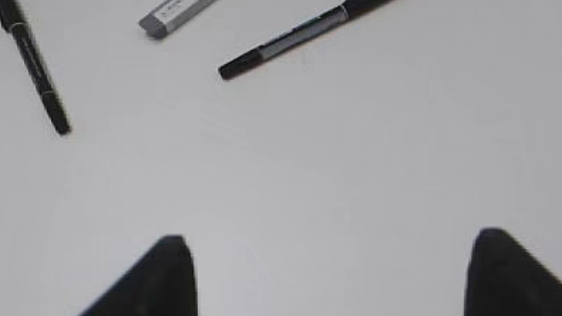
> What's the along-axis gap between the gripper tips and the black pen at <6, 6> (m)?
0.360 m
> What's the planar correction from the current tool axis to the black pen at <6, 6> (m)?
0.206 m to the left, then 0.037 m down
